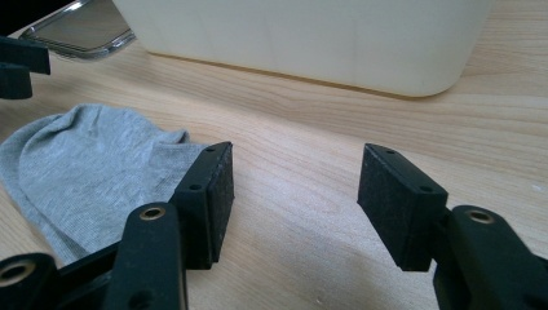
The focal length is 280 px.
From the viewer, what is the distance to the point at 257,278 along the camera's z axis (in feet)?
0.39

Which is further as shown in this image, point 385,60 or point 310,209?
point 385,60

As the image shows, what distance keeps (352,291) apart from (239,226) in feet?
0.19

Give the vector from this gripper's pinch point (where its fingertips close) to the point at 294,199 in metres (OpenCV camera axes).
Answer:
(0.001, 0.016, 0.029)

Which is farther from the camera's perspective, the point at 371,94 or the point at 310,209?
the point at 371,94

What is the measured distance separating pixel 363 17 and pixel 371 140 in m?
0.06

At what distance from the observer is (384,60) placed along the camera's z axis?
6.17 inches

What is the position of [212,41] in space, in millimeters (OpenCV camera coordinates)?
(-47, -87, 215)

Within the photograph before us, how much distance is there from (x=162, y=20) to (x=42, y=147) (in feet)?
0.42

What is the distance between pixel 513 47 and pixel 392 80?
0.10 m

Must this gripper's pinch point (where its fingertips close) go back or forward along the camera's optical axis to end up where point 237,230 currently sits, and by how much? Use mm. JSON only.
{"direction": "forward", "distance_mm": 24}

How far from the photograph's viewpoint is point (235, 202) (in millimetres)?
147

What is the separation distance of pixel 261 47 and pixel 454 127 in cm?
12.9

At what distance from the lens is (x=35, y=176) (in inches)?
6.73

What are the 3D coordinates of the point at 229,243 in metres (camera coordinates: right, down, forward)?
(-0.021, 0.042, 0.133)

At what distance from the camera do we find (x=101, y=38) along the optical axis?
32.2 cm

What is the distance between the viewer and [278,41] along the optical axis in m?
0.18

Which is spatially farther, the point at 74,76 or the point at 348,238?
the point at 74,76

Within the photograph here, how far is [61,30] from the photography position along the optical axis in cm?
36.0

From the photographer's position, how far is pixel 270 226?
5.29 inches

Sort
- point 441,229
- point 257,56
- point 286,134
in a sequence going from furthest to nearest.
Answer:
point 257,56 → point 286,134 → point 441,229

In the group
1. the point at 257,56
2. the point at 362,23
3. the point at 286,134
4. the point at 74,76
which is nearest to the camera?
the point at 362,23

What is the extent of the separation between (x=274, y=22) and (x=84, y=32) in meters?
0.29

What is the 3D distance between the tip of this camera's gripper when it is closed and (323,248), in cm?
3.9

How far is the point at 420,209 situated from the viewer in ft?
0.22

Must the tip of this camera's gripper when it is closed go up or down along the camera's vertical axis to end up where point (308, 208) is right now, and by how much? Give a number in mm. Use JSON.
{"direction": "down", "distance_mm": 20}

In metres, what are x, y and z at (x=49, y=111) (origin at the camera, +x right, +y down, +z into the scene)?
(-0.195, -0.038, 0.242)
